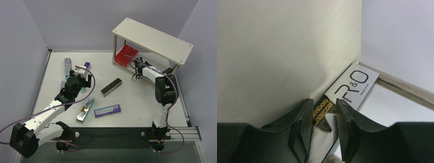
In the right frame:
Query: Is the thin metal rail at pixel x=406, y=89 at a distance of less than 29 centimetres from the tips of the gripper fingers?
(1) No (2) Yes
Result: 2
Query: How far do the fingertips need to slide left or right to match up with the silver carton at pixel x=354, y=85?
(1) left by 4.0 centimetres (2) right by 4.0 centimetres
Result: 2
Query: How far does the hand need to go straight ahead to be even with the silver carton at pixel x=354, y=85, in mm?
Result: 22 millimetres.
